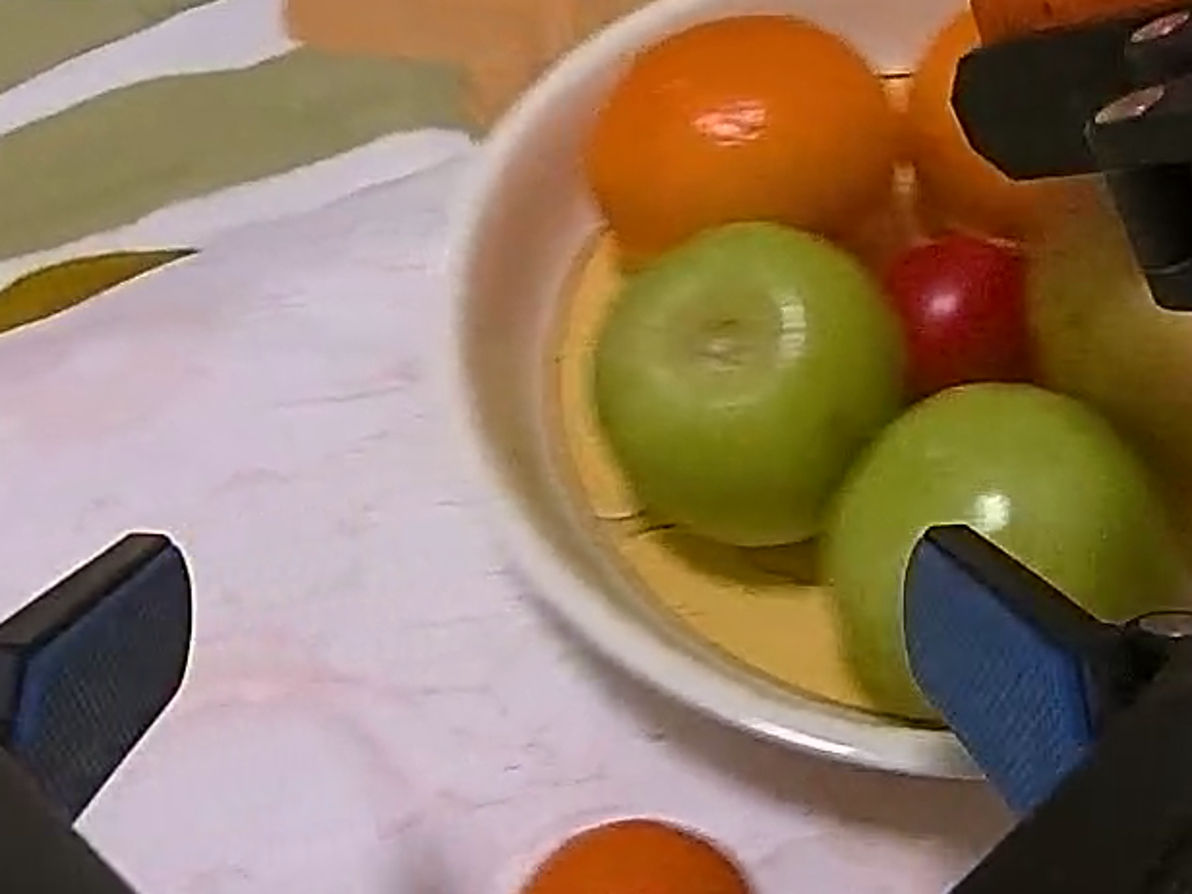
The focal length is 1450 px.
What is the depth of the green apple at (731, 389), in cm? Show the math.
Actual span ~ 5.3 cm
Endpoints: (648, 514), (830, 244)
Apparent span = sqrt((830 - 648)**2 + (514 - 244)**2) = 326 px
Distance from the camera = focal length * actual span / apparent span = 1450 * 5.3 / 326 = 23.6 cm
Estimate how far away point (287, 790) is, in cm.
23.4
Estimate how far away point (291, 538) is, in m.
0.271
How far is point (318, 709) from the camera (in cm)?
24.5
